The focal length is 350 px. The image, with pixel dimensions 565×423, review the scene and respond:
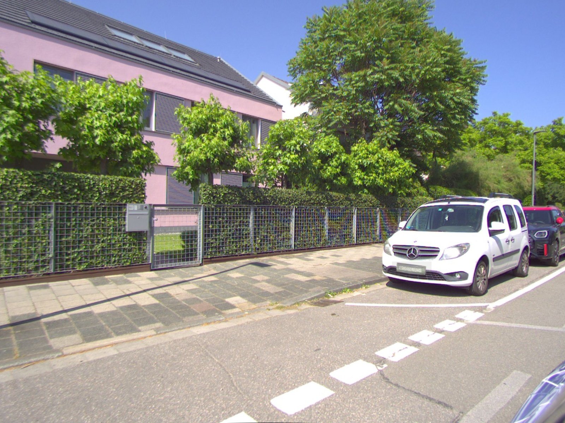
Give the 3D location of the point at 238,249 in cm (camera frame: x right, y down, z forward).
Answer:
(-111, 92, 888)

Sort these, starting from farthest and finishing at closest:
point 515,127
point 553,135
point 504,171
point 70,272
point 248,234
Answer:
point 515,127, point 553,135, point 504,171, point 248,234, point 70,272

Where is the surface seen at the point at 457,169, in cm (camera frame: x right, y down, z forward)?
(1031, -240, 2097)

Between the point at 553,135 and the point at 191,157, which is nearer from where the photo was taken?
the point at 191,157

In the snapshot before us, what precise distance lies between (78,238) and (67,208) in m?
0.57

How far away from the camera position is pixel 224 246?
8555 mm

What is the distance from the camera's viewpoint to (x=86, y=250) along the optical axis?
21.3 feet

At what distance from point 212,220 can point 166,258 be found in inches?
65.6

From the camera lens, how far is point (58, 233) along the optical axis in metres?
6.21

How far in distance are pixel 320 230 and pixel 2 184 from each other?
7.96 metres

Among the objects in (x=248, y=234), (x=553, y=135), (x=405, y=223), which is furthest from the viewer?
(x=553, y=135)

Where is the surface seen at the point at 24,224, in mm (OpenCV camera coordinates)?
(-4414, 216, 5883)

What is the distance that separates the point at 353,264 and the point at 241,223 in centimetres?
300

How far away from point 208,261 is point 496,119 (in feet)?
101

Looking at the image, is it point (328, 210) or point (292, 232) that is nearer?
point (292, 232)

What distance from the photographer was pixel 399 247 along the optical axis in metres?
6.78

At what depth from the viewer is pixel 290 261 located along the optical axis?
8866 mm

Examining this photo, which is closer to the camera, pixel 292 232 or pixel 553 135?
pixel 292 232

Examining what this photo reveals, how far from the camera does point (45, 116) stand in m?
6.52

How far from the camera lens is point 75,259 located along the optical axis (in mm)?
6390

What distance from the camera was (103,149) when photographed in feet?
22.4

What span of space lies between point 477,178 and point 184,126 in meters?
17.6

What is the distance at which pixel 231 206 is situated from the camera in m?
8.73
